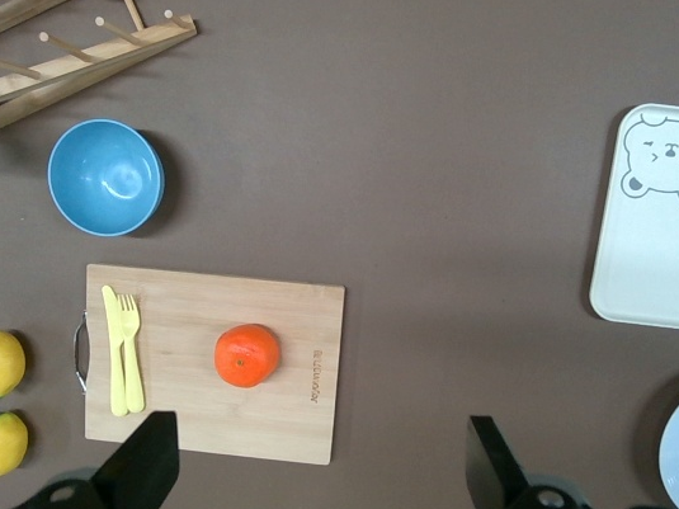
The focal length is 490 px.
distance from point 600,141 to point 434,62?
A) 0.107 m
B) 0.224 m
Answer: B)
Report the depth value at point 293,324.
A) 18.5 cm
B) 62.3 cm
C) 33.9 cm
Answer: B)
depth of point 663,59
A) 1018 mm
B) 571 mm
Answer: B)
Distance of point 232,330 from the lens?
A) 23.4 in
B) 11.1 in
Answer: A)
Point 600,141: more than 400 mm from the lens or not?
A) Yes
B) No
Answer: A)
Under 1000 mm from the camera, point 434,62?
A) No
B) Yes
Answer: B)
